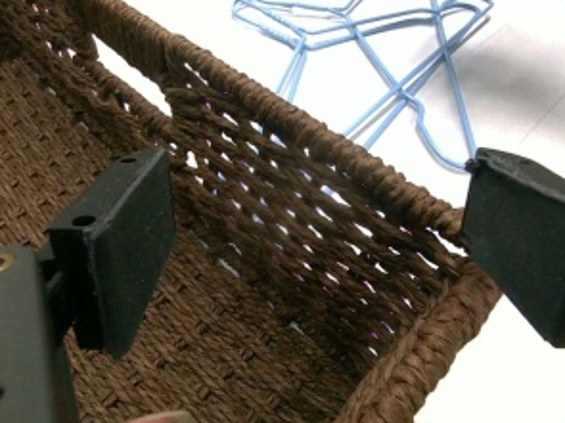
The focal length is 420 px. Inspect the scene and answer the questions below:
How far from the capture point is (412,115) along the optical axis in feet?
1.083

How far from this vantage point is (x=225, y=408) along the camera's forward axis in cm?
18.5

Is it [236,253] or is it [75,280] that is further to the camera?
[236,253]

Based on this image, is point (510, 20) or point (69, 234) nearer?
point (69, 234)

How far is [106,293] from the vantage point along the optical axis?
0.078m

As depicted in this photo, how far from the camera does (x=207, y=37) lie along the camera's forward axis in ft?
1.242

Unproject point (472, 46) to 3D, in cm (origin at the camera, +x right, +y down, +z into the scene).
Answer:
(18.6, -16.2, 40.1)

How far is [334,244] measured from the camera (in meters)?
0.152

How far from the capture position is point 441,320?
0.304 ft

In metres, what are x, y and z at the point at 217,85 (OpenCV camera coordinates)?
(-0.025, -0.049, 0.160)

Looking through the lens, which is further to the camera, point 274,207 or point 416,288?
point 274,207

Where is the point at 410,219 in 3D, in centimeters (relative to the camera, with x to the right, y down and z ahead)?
(3.7, 0.2, 11.9)

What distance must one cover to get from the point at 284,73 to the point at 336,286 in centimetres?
24.0

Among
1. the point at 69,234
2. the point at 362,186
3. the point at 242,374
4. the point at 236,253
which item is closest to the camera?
the point at 69,234

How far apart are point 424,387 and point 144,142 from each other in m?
0.191

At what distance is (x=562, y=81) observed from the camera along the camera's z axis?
14.73 inches

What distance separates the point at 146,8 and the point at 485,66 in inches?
12.86

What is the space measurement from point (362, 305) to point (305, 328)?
0.059 m

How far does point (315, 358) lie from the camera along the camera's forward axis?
20.2 centimetres

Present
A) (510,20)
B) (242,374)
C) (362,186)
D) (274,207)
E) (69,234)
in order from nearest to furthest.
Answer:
(69,234) → (362,186) → (274,207) → (242,374) → (510,20)

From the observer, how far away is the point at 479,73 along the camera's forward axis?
373 millimetres

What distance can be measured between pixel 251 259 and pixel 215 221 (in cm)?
2.7

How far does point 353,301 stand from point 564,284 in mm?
94
